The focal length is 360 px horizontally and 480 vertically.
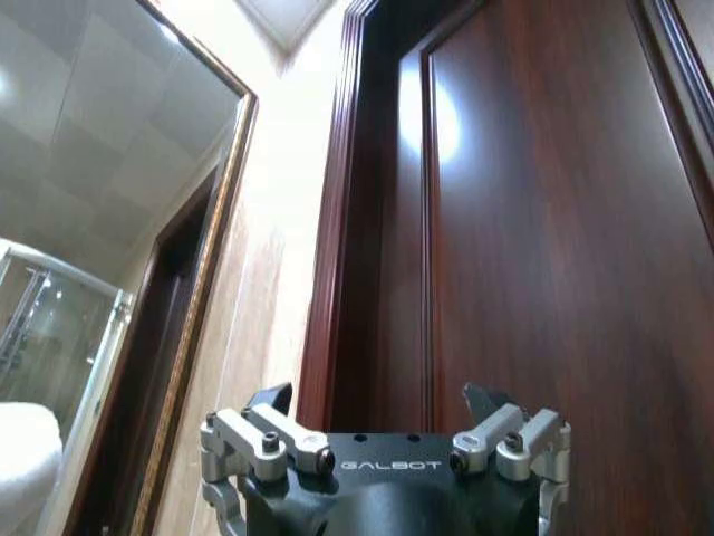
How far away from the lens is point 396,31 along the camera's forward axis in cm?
71.8
